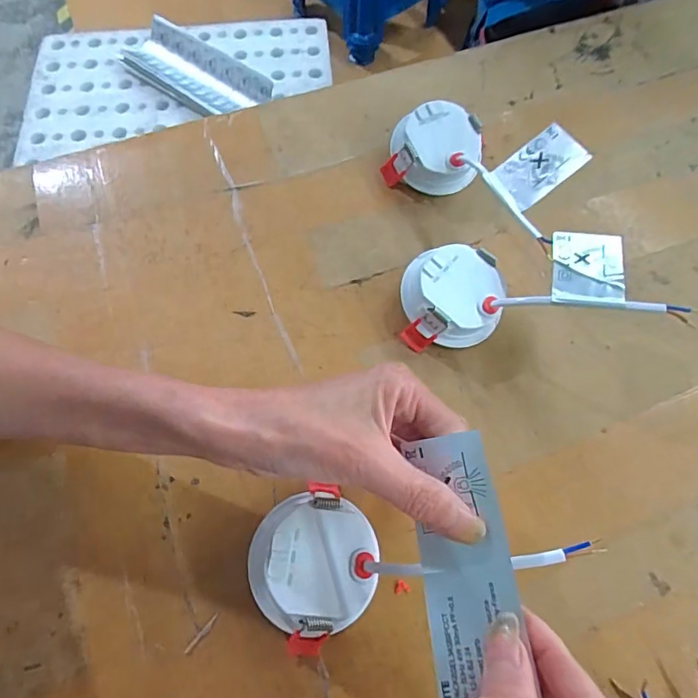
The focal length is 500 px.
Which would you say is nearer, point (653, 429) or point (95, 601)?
point (95, 601)

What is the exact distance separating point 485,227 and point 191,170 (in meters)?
0.24

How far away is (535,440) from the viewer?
321 millimetres

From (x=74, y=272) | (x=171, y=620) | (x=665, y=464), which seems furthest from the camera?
(x=74, y=272)

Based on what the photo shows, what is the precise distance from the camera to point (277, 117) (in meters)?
0.43

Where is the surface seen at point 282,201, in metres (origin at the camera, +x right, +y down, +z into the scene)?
(-0.052, -0.116, 0.391)

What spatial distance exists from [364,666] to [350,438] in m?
0.14

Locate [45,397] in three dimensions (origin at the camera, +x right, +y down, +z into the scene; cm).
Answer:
(-14.7, 2.4, 24.3)

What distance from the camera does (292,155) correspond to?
1.350 feet

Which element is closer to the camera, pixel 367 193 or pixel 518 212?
pixel 518 212

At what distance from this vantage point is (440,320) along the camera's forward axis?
1.059 ft

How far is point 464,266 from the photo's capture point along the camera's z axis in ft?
1.10

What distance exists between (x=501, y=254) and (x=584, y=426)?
0.463 feet

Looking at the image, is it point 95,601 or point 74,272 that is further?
point 74,272

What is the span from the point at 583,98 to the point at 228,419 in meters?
0.42

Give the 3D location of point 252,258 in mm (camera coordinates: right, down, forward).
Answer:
(-72, -68, 374)

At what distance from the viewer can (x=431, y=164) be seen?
381mm

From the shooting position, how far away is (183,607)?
0.28 metres

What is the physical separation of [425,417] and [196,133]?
1.071 ft

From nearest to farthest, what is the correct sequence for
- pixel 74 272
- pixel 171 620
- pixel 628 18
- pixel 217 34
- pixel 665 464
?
pixel 171 620, pixel 665 464, pixel 74 272, pixel 628 18, pixel 217 34

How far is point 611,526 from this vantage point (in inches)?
11.77

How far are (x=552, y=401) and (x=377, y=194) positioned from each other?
8.10 inches

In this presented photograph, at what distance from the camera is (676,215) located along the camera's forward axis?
1.267 feet
